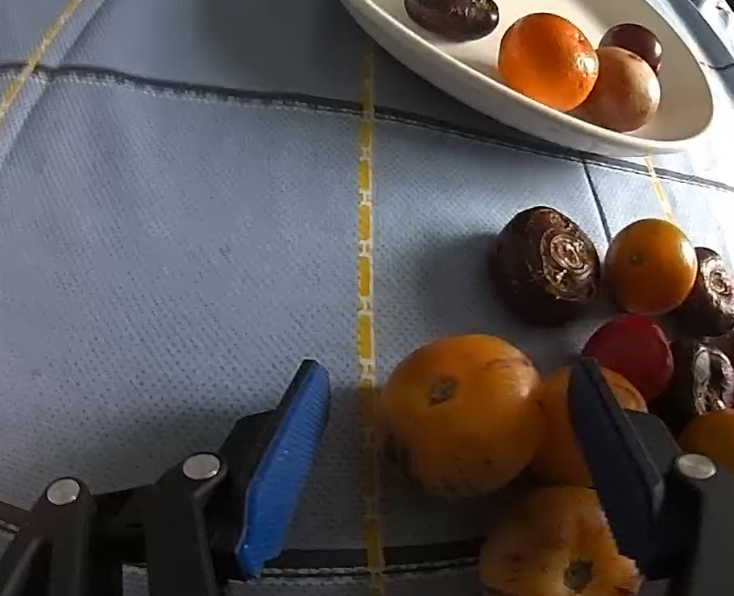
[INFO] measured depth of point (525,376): 117mm
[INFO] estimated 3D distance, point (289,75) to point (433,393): 151mm
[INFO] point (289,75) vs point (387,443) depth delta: 73mm
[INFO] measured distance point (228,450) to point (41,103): 168mm
